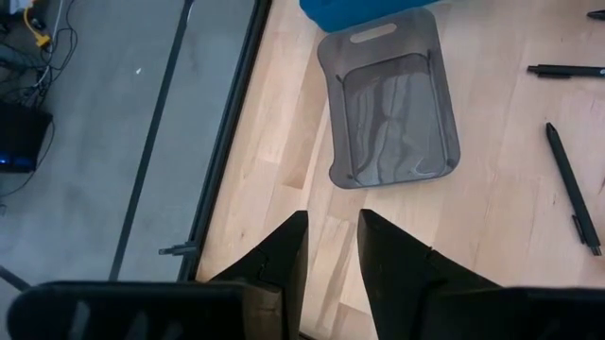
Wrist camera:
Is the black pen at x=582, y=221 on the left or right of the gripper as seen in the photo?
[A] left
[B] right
B
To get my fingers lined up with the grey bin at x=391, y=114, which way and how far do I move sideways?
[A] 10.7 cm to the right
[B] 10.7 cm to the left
A
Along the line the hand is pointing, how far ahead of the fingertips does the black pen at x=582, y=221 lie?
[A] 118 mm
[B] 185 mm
B
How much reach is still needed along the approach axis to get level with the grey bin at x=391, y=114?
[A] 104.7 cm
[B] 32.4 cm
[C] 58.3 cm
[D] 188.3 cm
B
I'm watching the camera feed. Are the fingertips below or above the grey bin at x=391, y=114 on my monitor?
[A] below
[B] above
A
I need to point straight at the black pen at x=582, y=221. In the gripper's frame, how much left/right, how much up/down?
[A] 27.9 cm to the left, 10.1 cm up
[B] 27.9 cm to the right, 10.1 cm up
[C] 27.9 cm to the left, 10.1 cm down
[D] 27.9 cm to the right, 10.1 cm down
D
